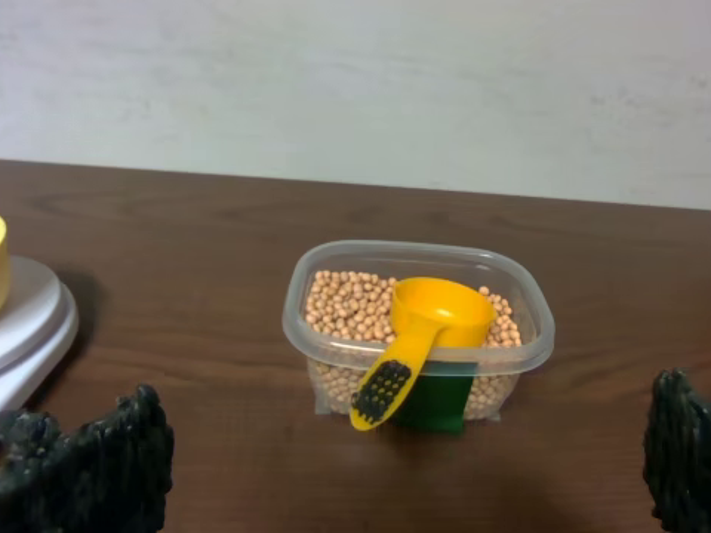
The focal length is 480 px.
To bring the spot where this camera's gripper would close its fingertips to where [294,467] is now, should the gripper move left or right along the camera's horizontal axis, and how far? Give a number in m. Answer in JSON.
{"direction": "left", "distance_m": 0.042}

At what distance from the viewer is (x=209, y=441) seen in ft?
0.946

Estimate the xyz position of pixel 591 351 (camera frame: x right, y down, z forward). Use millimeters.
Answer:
(185, 67, 361)

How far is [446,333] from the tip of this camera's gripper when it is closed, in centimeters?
18.1

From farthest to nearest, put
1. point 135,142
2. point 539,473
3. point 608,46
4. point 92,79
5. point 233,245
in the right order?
point 135,142 → point 92,79 → point 608,46 → point 233,245 → point 539,473

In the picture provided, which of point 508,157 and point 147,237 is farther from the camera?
point 508,157

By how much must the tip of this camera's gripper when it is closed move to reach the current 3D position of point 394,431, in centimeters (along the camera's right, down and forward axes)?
(1.7, 6.8, 20.2)

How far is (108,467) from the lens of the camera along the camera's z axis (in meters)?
0.084

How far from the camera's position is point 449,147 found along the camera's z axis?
58.0 cm

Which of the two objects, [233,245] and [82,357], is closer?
[82,357]

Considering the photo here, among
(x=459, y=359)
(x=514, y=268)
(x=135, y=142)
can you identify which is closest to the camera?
(x=459, y=359)

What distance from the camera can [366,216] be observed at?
54.1cm

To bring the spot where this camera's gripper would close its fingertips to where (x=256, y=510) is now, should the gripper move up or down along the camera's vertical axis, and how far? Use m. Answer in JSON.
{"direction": "down", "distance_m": 0.092}

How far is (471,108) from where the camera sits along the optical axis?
1.813 feet

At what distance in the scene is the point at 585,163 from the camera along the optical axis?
58.2 cm

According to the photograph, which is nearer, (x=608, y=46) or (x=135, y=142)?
(x=608, y=46)

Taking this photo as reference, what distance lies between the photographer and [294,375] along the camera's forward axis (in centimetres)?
33.5

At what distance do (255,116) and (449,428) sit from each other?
42.5 centimetres

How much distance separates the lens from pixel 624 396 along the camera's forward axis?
1.058 ft

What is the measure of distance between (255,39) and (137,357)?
1.170 ft

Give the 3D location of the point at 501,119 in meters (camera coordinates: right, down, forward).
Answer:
(0.174, -0.175, 0.557)

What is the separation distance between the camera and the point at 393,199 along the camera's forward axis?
583 mm

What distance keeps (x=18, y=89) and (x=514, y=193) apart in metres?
0.591

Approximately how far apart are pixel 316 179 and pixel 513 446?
1.366ft

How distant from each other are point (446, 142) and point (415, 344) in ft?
1.277

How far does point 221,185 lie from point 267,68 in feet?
0.485

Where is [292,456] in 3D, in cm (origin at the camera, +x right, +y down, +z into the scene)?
(-3.6, 11.0, 28.1)
